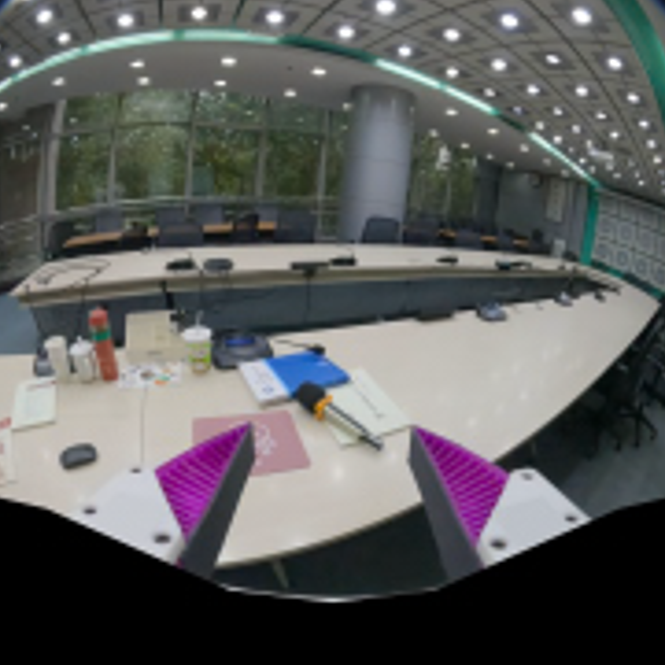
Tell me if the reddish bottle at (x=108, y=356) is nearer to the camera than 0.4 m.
Nope
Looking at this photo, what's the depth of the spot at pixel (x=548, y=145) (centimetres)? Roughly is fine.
It's about 474 cm away.
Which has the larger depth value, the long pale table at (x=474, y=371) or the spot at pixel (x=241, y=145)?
The spot at pixel (x=241, y=145) sits farther back.
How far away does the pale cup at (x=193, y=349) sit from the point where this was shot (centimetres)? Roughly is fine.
Depth: 90 cm.
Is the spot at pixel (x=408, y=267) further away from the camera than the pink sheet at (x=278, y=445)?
Yep
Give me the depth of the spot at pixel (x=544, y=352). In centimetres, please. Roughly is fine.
130 cm or so.
